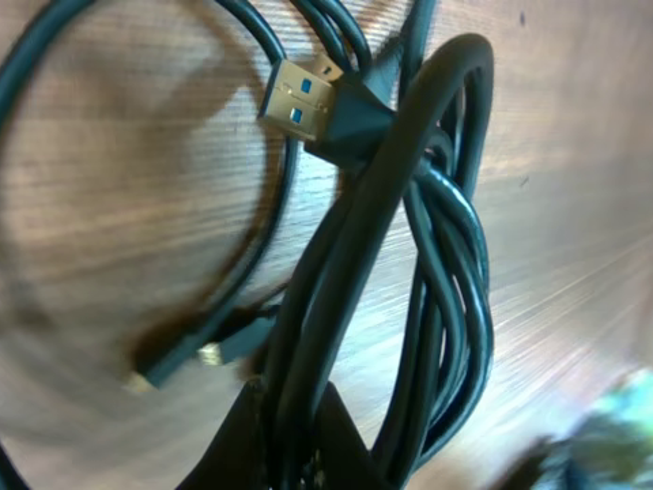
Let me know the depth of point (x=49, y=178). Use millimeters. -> around 110 mm
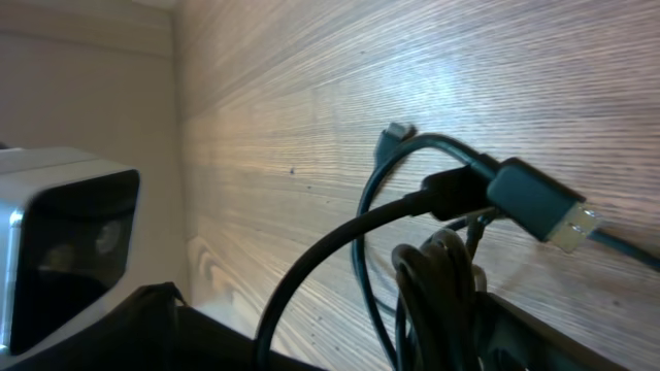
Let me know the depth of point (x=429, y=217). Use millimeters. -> around 257 mm
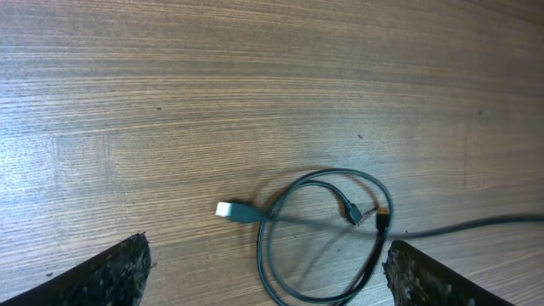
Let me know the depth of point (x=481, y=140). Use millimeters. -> around 400 mm
